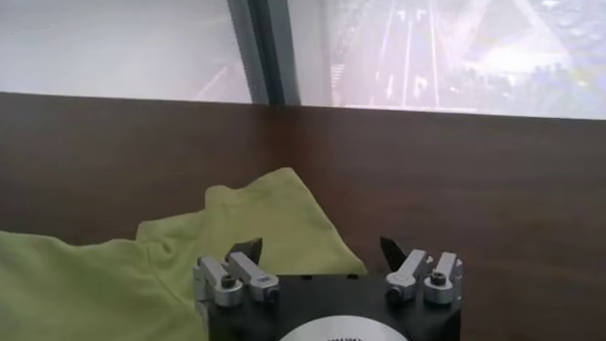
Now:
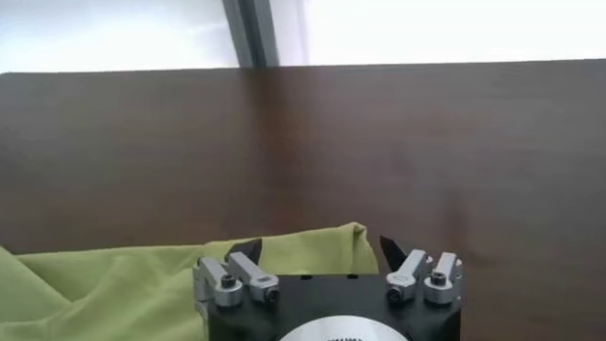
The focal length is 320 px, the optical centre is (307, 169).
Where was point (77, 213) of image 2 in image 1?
out of view
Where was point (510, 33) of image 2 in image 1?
[596, 68]
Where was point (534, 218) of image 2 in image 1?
out of view
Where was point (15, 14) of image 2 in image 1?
out of view
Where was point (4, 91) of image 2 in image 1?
out of view
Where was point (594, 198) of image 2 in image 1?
out of view
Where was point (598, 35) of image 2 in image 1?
out of view
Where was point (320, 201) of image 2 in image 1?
out of view
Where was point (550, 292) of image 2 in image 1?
out of view
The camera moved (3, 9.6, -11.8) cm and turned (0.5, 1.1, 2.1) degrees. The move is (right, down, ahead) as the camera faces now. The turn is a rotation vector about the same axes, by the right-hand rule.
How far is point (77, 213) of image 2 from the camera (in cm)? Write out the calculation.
Same point in image 1: out of view, so can't triangulate
Depth ≈ 31.3 cm
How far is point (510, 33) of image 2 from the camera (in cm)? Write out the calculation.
Same point in image 1: (596, 68)
Lens distortion: small
Without the rotation = (596, 68) rotated by (-0.5, -1.1, -2.1) degrees = (581, 63)
Shift in x = 581 - 510 = 71 px
Pixels from centre = 581 - 307 = 274 px
Depth = (focal length × move right - pixels from centre × move ahead) / shift = (320 × 3 - 274 × (-11.8)) / 71 = (960 - (-3233.2)) / 71 = 4193.2 / 71 = 59.1 cm
